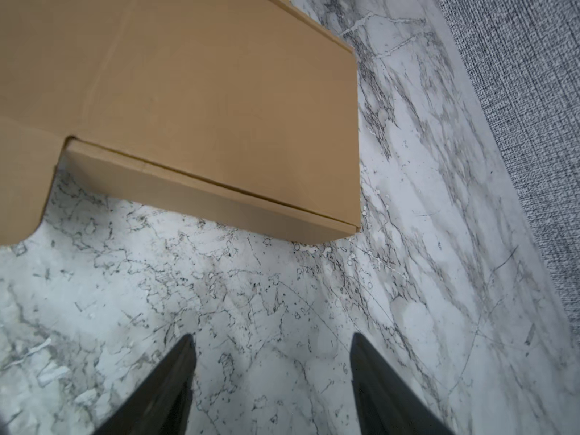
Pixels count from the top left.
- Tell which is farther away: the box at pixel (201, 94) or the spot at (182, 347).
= box at pixel (201, 94)
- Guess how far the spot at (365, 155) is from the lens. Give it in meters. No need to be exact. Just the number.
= 0.27
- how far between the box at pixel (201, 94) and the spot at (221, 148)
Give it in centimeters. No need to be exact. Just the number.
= 3
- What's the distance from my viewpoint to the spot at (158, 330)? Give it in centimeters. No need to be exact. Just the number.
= 14
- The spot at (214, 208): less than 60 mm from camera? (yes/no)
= No.
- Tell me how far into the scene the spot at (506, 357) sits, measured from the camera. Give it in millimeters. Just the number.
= 322
